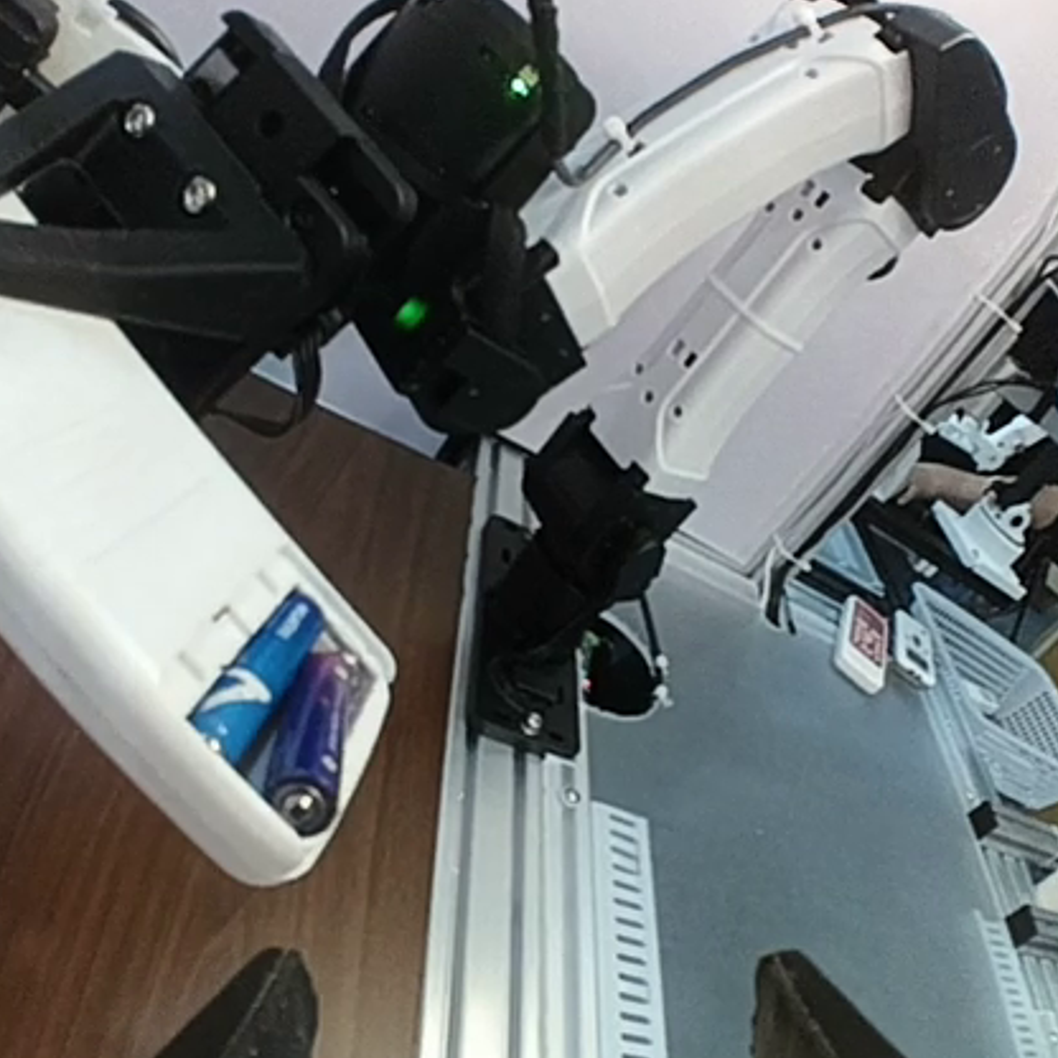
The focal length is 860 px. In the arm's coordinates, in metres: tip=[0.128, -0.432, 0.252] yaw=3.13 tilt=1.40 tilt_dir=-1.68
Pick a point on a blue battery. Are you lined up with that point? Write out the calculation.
Blue battery: pixel (306, 756)
Where the gripper would land, going straight down: below the picture
Offset right in the picture ≈ -0.031 m
Offset up in the picture ≈ 0.028 m
Picture right, in the arm's axes = (cos(yaw), sin(yaw)) = (cos(3.13), sin(3.13)) = (-1.000, 0.012)
Picture up, in the arm's axes = (-sin(yaw), cos(yaw)) = (-0.012, -1.000)
Move = offset right · picture right + offset up · picture up = -0.031 · (-1.000, 0.012) + 0.028 · (-0.012, -1.000) = (0.031, -0.028) m
Target = tip + move = (0.128, -0.432) + (0.031, -0.028) = (0.159, -0.460) m
Length of the move = √(0.031² + (-0.028)²) = 0.042 m
Lined up (within 0.02 m)? 0.042 ≥ 0.02, so no
